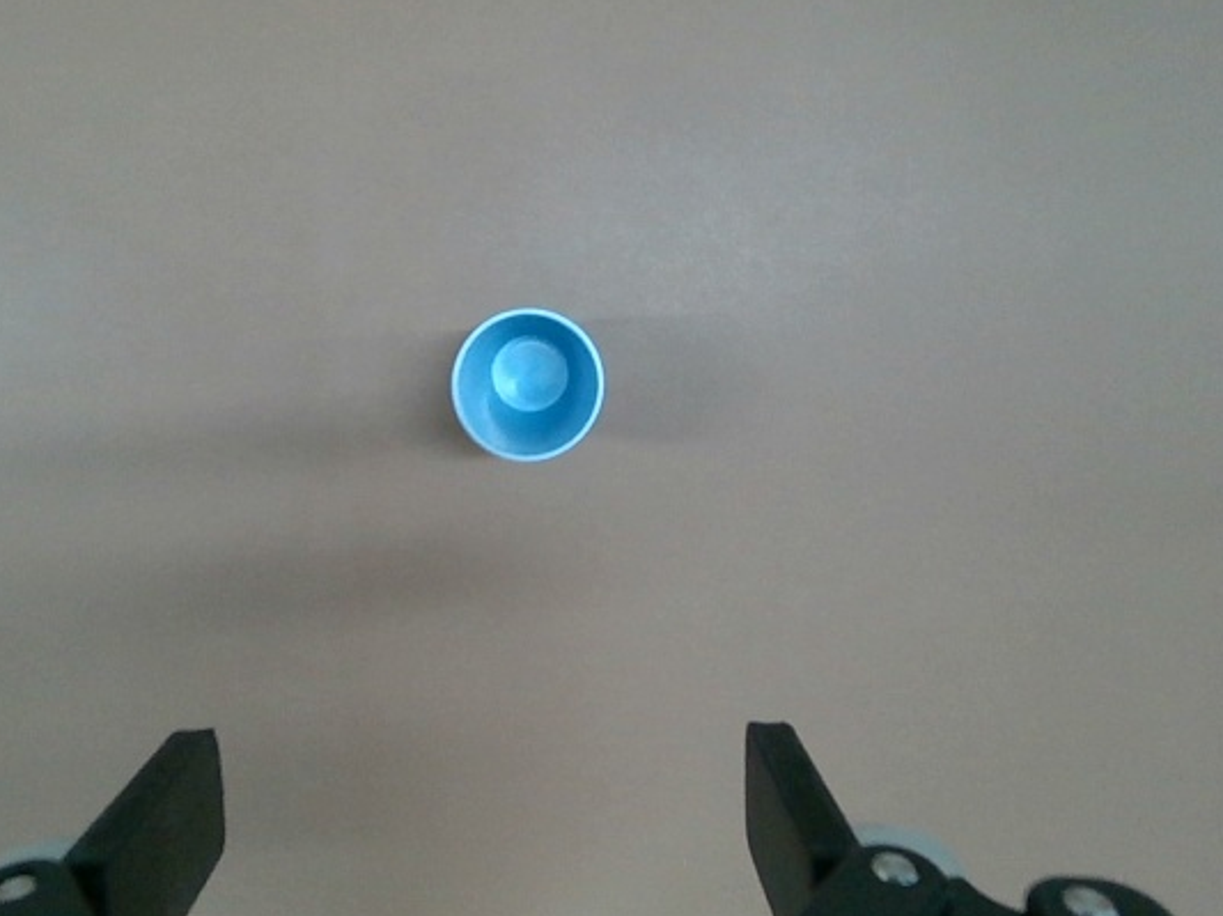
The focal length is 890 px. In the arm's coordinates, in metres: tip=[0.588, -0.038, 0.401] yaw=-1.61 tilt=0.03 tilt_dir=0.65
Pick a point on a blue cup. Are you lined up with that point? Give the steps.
Blue cup: pixel (528, 368)
Where the gripper would land: (533, 453)
Error right in the picture: about -0.002 m
Error up in the picture: about 0.054 m
Picture right, in the arm's axes = (cos(yaw), sin(yaw)) = (cos(-1.61), sin(-1.61)) = (-0.039, -0.999)
Picture up, in the arm's axes = (-sin(yaw), cos(yaw)) = (0.999, -0.039)
Move = error right * picture right + error up * picture up = -0.002 * (-0.039, -0.999) + 0.054 * (0.999, -0.039) = (0.054, 0.000) m
Goal = tip + move = (0.588, -0.038) + (0.054, 0.000) = (0.642, -0.038) m
Distance to move = sqrt(0.054^2 + 0.000^2) = 0.054 m
Lined up (within 0.02 m)? 0.054 >= 0.02, so no
